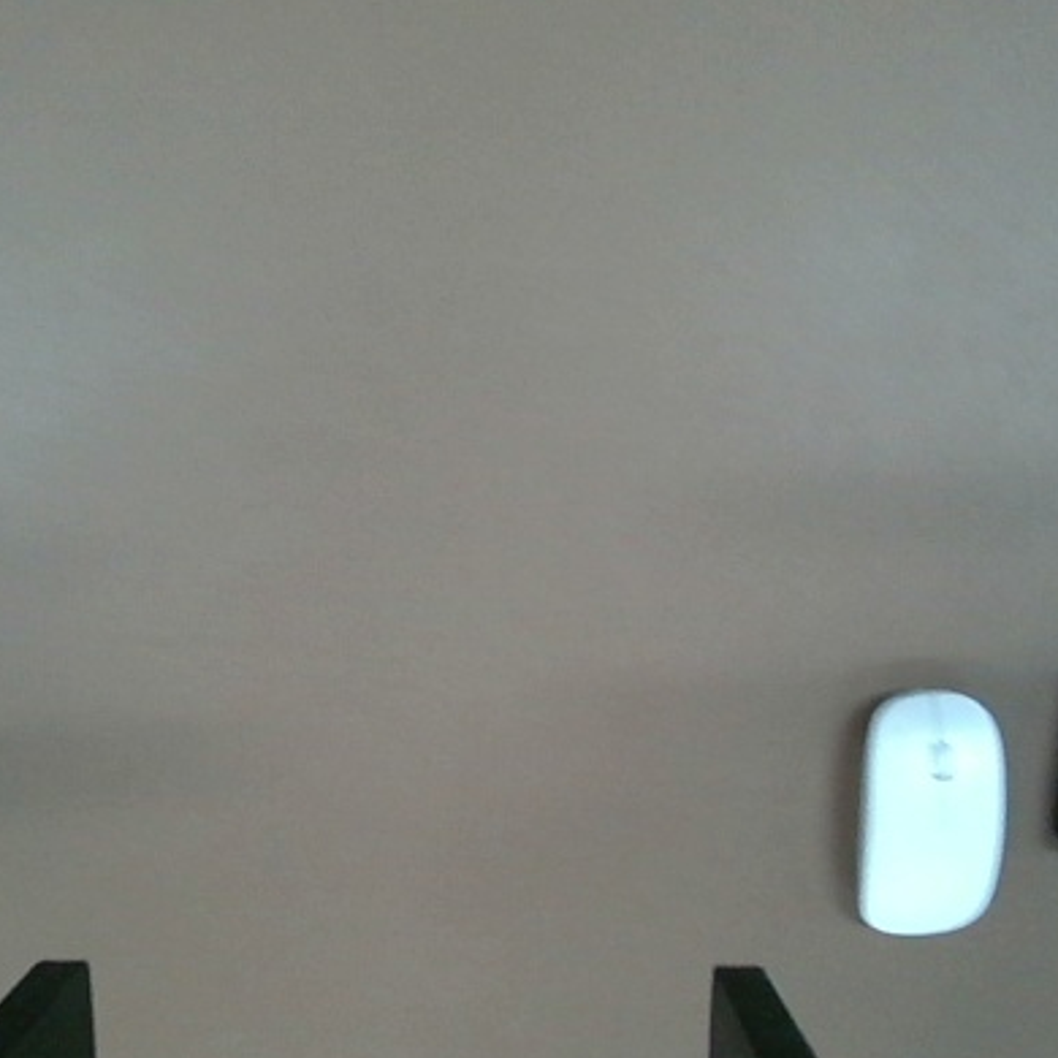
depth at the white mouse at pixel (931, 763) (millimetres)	447
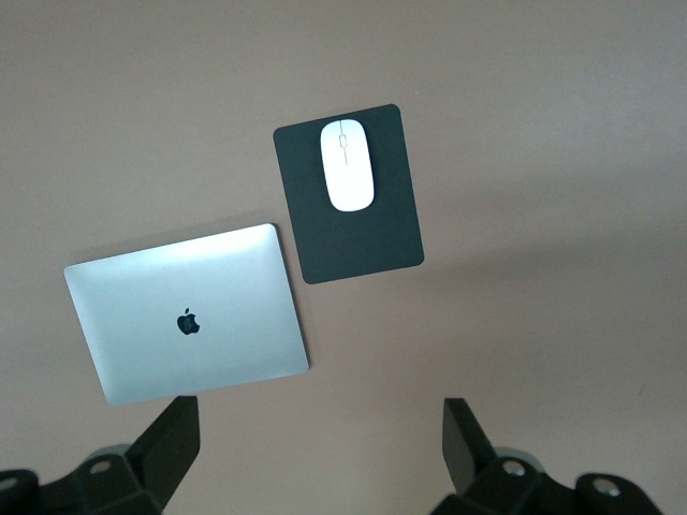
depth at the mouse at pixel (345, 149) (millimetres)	511
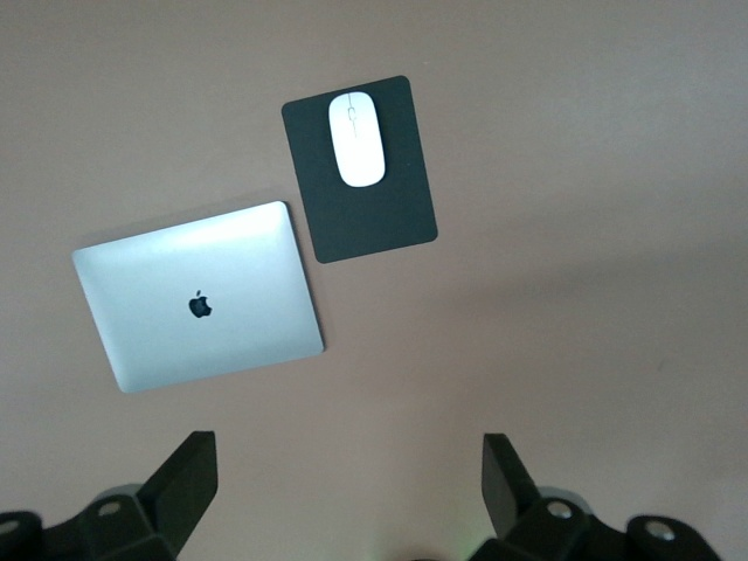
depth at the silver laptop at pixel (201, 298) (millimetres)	613
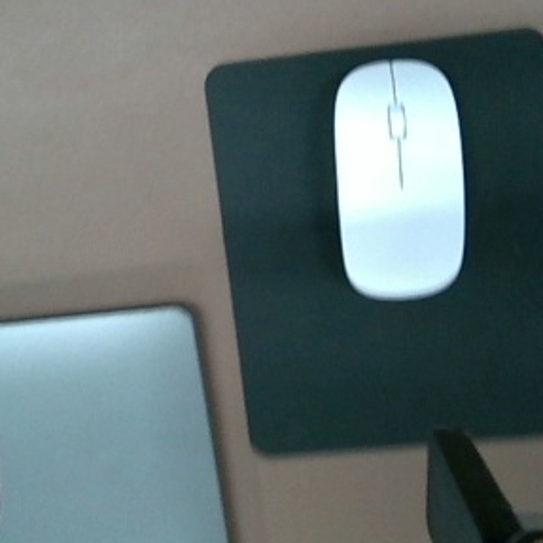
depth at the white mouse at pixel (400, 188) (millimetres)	341
